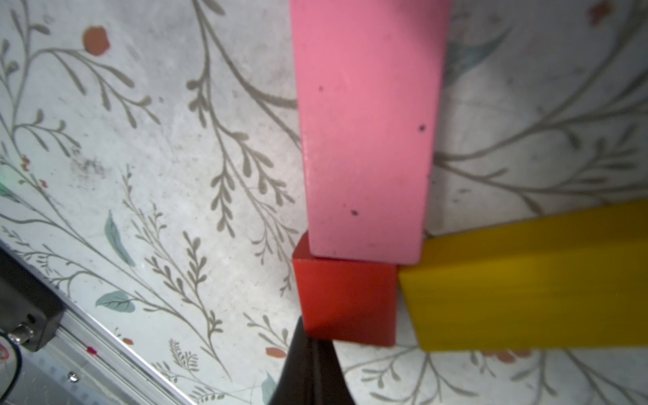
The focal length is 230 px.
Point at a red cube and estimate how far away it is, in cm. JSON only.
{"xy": [346, 301], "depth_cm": 6.7}
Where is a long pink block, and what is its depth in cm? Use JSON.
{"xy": [368, 123], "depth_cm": 4.7}
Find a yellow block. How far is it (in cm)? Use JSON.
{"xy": [526, 279], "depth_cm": 5.3}
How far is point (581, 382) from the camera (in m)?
0.075
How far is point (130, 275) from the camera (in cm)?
11.4
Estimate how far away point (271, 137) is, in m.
0.069
